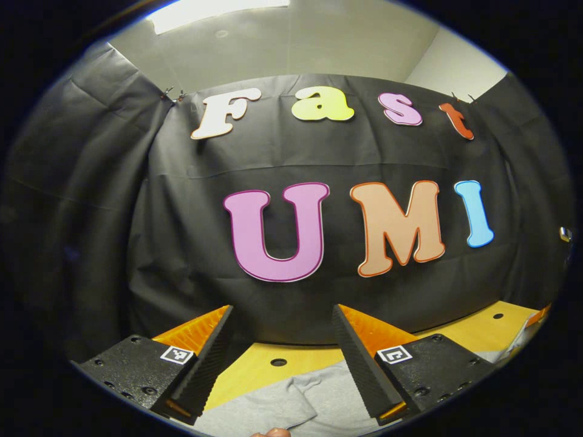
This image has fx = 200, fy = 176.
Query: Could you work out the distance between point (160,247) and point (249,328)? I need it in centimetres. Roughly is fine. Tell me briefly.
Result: Looks like 46 cm.
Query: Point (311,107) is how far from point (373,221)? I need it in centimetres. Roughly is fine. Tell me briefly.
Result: Around 55 cm, point to point.
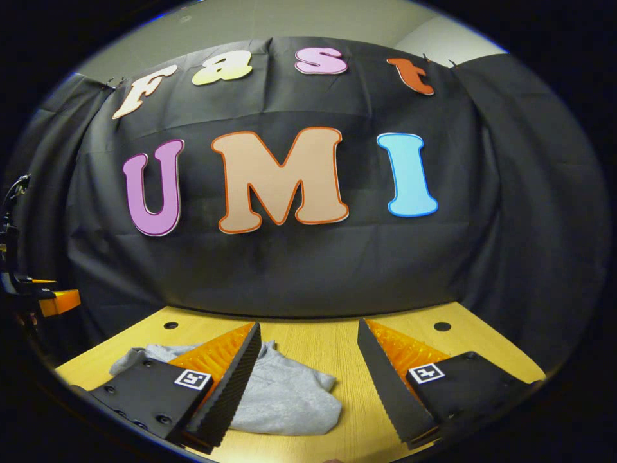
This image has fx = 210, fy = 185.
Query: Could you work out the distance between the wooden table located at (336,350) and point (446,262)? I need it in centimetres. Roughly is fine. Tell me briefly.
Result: Looks like 43 cm.
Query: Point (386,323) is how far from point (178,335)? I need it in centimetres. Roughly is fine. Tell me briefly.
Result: Around 65 cm, point to point.
